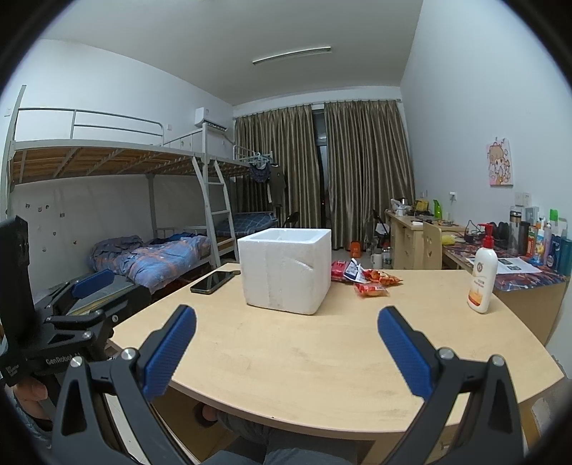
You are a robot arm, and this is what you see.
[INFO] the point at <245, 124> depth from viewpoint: 395.5 cm
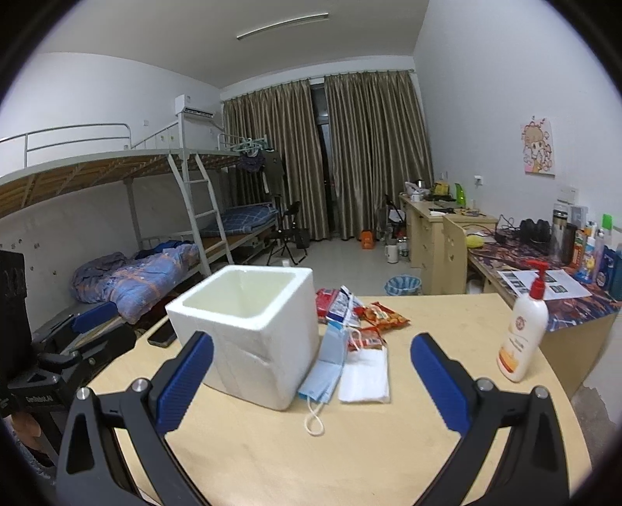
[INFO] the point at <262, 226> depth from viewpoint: 335.5 cm
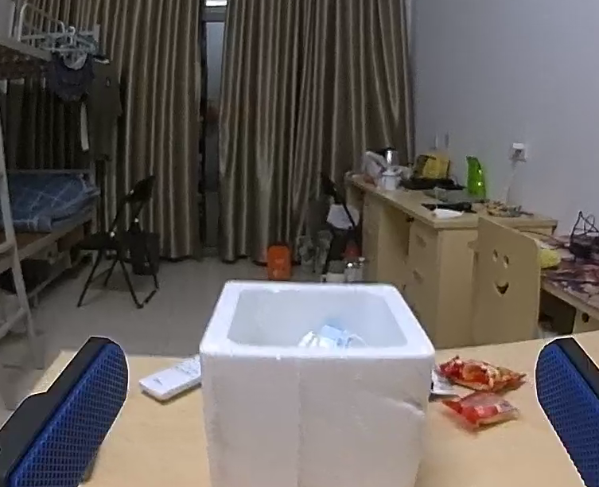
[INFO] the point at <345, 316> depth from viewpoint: 50.3 cm
